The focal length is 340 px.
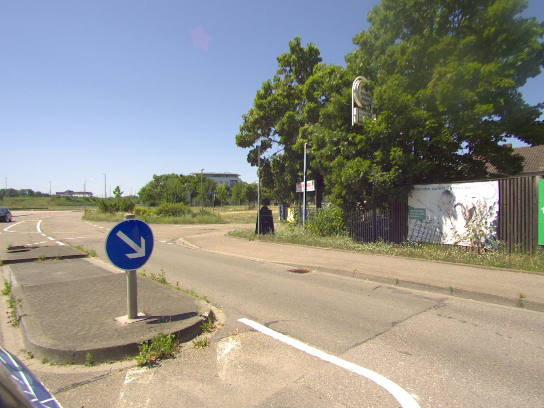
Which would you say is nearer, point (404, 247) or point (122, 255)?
point (404, 247)

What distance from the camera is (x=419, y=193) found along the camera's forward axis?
9.94m

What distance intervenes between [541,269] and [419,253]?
2.97 meters

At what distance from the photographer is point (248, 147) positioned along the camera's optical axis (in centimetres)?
2052

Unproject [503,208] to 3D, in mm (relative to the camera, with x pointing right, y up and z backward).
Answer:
(5769, -120, -8181)

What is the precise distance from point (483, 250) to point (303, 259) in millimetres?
4714

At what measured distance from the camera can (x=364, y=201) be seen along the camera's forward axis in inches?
460

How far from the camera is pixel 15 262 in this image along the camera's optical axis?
9.32 metres

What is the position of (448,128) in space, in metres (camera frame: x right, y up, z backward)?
(4.87, 2.02, -9.08)

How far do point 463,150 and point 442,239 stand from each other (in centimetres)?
491

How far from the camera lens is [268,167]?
21069 millimetres

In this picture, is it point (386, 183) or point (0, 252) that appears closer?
point (386, 183)

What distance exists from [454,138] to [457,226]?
7.68ft

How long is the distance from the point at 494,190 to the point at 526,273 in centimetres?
248

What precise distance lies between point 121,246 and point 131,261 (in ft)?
15.3

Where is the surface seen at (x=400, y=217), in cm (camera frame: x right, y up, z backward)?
(401, -42, -1041)

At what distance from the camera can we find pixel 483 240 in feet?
28.0

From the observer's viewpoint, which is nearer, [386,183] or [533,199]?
[533,199]

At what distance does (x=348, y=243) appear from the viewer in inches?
499

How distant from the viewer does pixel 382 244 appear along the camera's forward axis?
11012mm

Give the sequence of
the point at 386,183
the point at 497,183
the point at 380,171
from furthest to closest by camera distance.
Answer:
1. the point at 380,171
2. the point at 386,183
3. the point at 497,183

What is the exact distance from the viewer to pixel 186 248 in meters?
13.4

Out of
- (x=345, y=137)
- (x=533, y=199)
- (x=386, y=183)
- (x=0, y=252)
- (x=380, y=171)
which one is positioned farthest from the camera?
(x=0, y=252)
